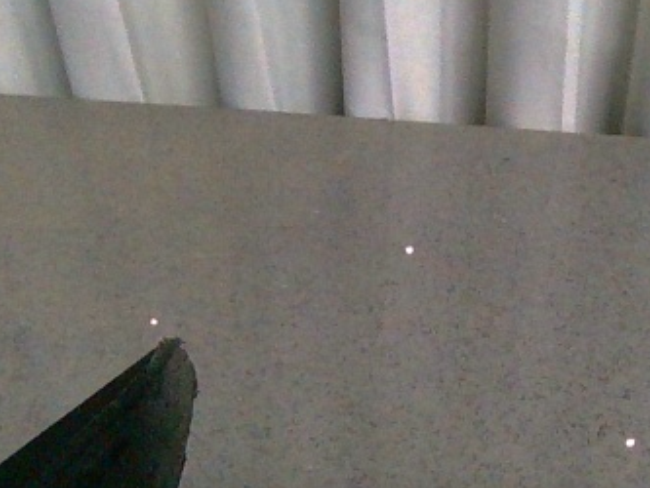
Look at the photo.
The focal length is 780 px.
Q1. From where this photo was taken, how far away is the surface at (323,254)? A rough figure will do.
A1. 0.55 m

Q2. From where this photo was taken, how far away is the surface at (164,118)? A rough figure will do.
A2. 0.76 m

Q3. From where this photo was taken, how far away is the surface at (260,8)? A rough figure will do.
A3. 0.68 m

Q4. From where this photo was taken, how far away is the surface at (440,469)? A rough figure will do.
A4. 0.38 m

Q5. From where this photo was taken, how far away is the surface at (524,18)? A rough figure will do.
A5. 0.62 m

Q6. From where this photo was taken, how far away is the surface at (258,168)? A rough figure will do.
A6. 0.66 m

